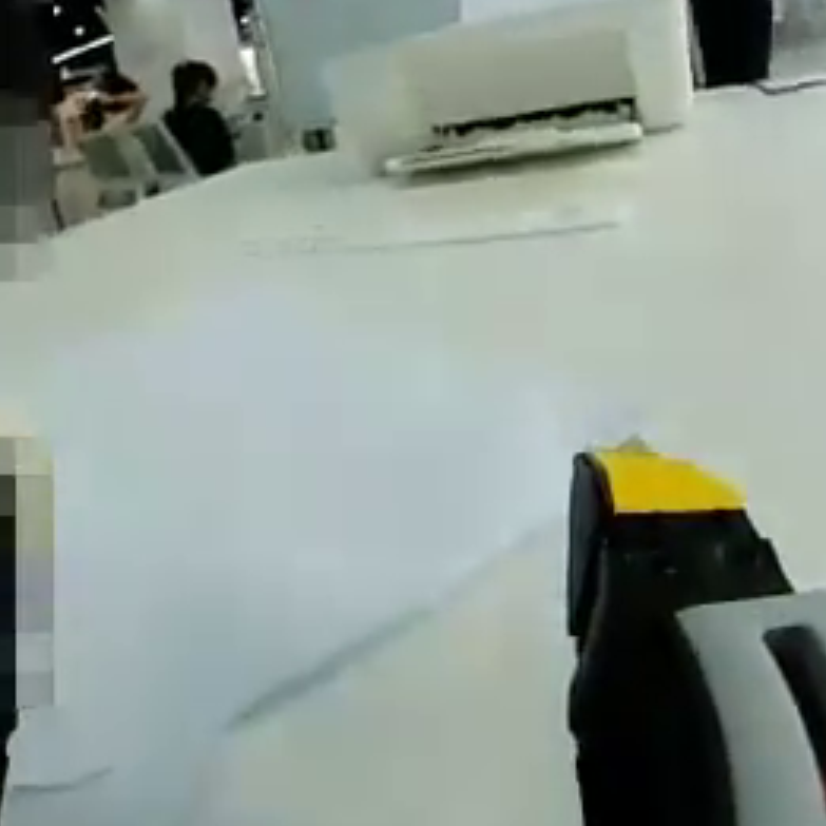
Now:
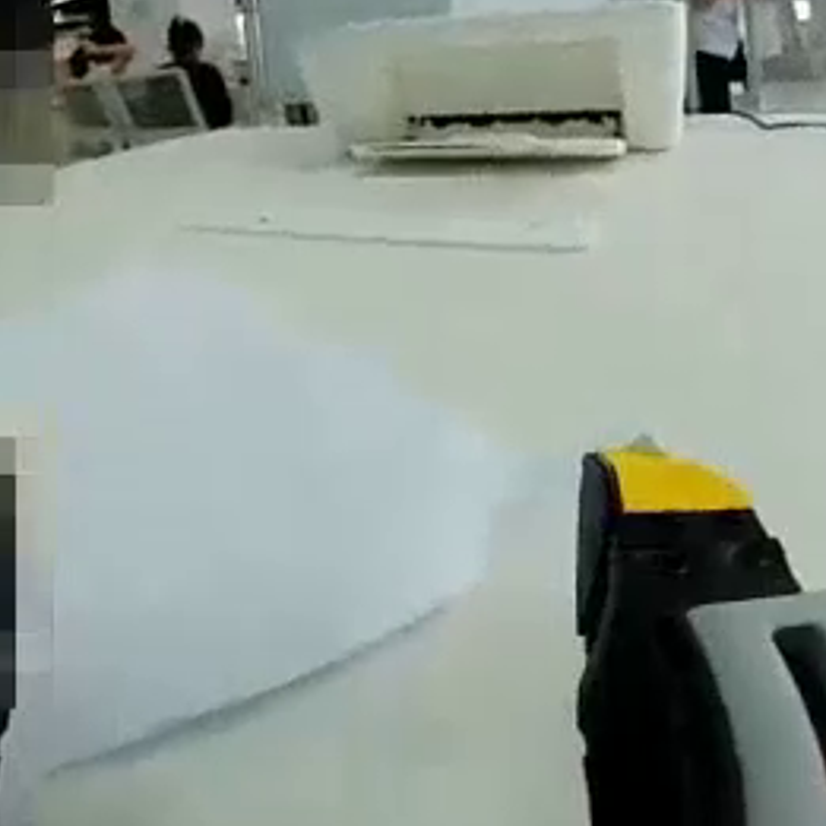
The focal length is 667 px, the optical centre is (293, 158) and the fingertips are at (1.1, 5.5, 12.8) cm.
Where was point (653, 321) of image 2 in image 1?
[680, 283]
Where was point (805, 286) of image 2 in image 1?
[818, 233]
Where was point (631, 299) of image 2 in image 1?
[658, 266]
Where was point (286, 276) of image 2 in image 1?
[334, 287]
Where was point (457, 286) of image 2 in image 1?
[496, 276]
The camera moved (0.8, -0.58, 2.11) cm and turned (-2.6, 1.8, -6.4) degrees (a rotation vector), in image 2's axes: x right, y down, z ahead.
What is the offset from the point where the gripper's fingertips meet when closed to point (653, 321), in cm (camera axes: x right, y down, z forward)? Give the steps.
Same point in image 1: (680, 283)
Lens distortion: too large to triangulate
Depth ≈ 24.5 cm
Right of the camera ≈ 15.1 cm
Down from the camera ≈ 6.9 cm
From the fingertips = (right, down, depth) - fingertips = (15.1, 6.9, 24.5) - (1.1, 5.5, 12.8) = (14.0, 1.4, 11.7) cm
Between the fingers? no
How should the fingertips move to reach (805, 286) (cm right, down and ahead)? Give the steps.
Same point in image 1: (818, 233)
Lens distortion: too large to triangulate
Depth ≈ 23.9 cm
Right of the camera ≈ 23.9 cm
Down from the camera ≈ 6.0 cm
From the fingertips = (right, down, depth) - fingertips = (23.9, 6.0, 23.9) - (1.1, 5.5, 12.8) = (22.8, 0.5, 11.1) cm
Between the fingers? no
